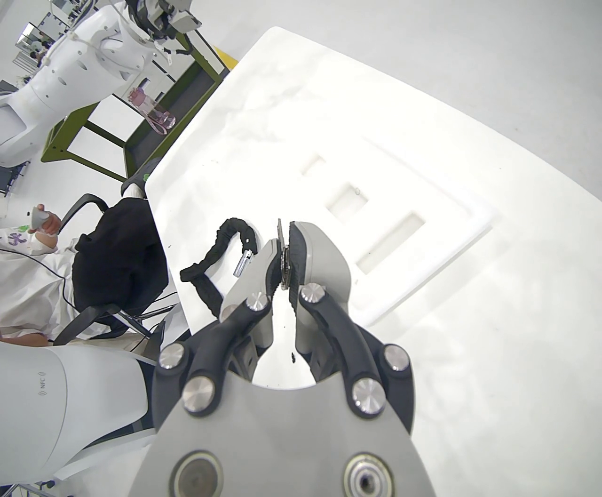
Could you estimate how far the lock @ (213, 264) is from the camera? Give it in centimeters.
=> Around 47.8 centimeters.
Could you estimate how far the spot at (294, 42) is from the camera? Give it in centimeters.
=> Around 51.5 centimeters.
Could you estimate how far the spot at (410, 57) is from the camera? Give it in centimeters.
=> Around 102.6 centimeters.
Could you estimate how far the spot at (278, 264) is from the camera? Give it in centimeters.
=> Around 11.6 centimeters.
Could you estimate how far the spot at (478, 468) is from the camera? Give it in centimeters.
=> Around 21.6 centimeters.
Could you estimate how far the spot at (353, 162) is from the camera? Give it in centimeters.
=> Around 34.0 centimeters.
